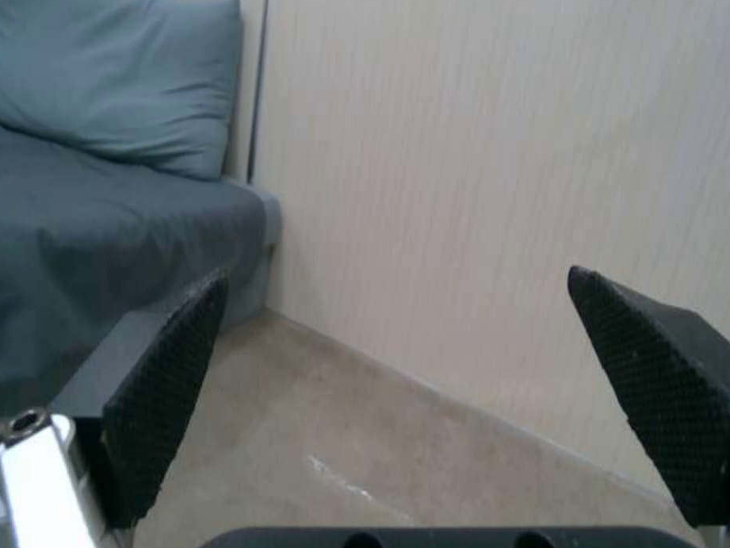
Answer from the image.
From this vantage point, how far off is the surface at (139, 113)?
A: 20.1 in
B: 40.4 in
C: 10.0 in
B
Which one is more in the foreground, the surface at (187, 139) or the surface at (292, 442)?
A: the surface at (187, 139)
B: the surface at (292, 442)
B
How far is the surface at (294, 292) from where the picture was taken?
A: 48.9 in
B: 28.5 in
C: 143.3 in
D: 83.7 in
A
